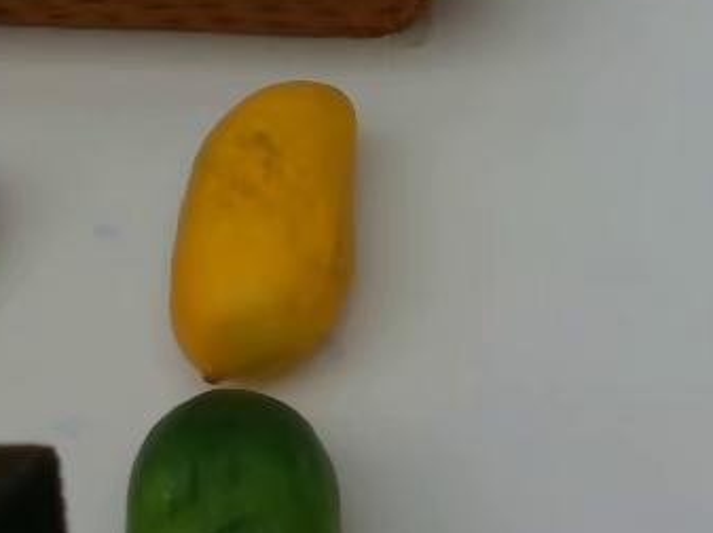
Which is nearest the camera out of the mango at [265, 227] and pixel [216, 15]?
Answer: the mango at [265, 227]
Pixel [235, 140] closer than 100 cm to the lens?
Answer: yes
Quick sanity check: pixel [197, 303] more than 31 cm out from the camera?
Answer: yes
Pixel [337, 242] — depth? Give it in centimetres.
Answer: 42.2 cm
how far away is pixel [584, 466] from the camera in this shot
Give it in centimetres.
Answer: 40.7 cm
